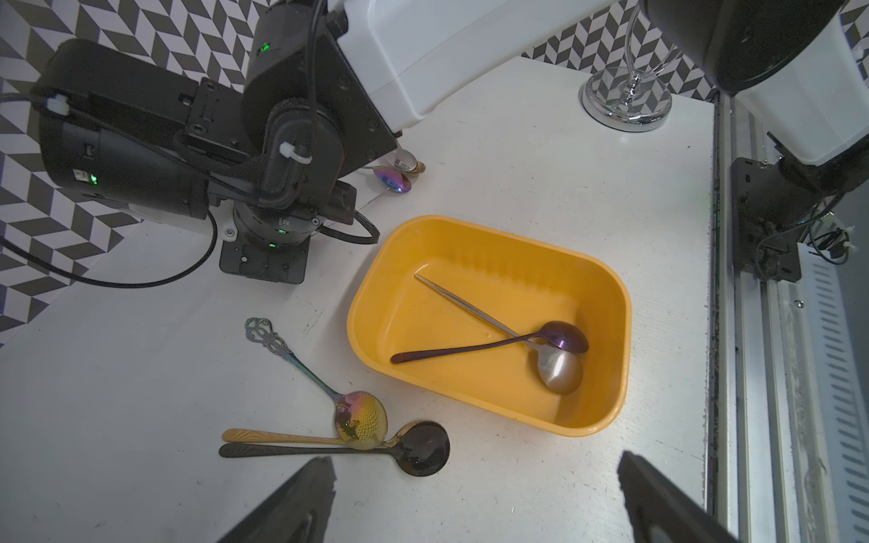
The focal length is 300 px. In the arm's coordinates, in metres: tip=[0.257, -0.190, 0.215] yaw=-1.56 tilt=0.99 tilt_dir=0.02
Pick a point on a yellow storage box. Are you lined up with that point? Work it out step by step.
Yellow storage box: at (376, 302)
Going straight down, the gripper lands at: (464, 473)
Error right in the image ≈ -0.086 m
Error up in the image ≈ 0.142 m
Image right, in the arm's axes = (cos(yaw), sin(yaw)) = (cos(-1.56), sin(-1.56)) = (0.011, -1.000)
Image up, in the arm's axes = (-sin(yaw), cos(yaw)) = (1.000, 0.011)
Move = error right × image right + error up × image up = -0.086 × (0.011, -1.000) + 0.142 × (1.000, 0.011) = (0.141, 0.088) m
Goal = tip + move = (0.257, -0.190) + (0.141, 0.088) = (0.398, -0.102) m
Length of the move = √(0.141² + 0.088²) = 0.166 m
Lined up (within 0.02 m)? 0.166 ≥ 0.02, so no
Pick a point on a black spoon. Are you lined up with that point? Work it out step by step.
Black spoon: at (424, 453)
Going straight down, the gripper lands at: (464, 473)
Error right in the image ≈ -0.034 m
Error up in the image ≈ 0.014 m
Image right, in the arm's axes = (cos(yaw), sin(yaw)) = (cos(-1.56), sin(-1.56)) = (0.011, -1.000)
Image up, in the arm's axes = (-sin(yaw), cos(yaw)) = (1.000, 0.011)
Move = error right × image right + error up × image up = -0.034 × (0.011, -1.000) + 0.014 × (1.000, 0.011) = (0.014, 0.034) m
Goal = tip + move = (0.257, -0.190) + (0.014, 0.034) = (0.271, -0.156) m
Length of the move = √(0.014² + 0.034²) = 0.037 m
Lined up (within 0.02 m)? 0.037 ≥ 0.02, so no
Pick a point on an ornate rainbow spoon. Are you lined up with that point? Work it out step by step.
Ornate rainbow spoon: at (360, 419)
Going straight down, the gripper lands at: (464, 473)
Error right in the image ≈ -0.092 m
Error up in the image ≈ 0.039 m
Image right, in the arm's axes = (cos(yaw), sin(yaw)) = (cos(-1.56), sin(-1.56)) = (0.011, -1.000)
Image up, in the arm's axes = (-sin(yaw), cos(yaw)) = (1.000, 0.011)
Move = error right × image right + error up × image up = -0.092 × (0.011, -1.000) + 0.039 × (1.000, 0.011) = (0.038, 0.092) m
Goal = tip + move = (0.257, -0.190) + (0.038, 0.092) = (0.295, -0.098) m
Length of the move = √(0.038² + 0.092²) = 0.100 m
Lined up (within 0.02 m)? 0.100 ≥ 0.02, so no
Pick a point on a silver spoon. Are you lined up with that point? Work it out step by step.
Silver spoon: at (557, 369)
Going straight down, the gripper lands at: (464, 473)
Error right in the image ≈ 0.092 m
Error up in the image ≈ 0.082 m
Image right, in the arm's axes = (cos(yaw), sin(yaw)) = (cos(-1.56), sin(-1.56)) = (0.011, -1.000)
Image up, in the arm's axes = (-sin(yaw), cos(yaw)) = (1.000, 0.011)
Move = error right × image right + error up × image up = 0.092 × (0.011, -1.000) + 0.082 × (1.000, 0.011) = (0.083, -0.091) m
Goal = tip + move = (0.257, -0.190) + (0.083, -0.091) = (0.340, -0.281) m
Length of the move = √(0.083² + (-0.091)²) = 0.123 m
Lined up (within 0.02 m)? 0.123 ≥ 0.02, so no
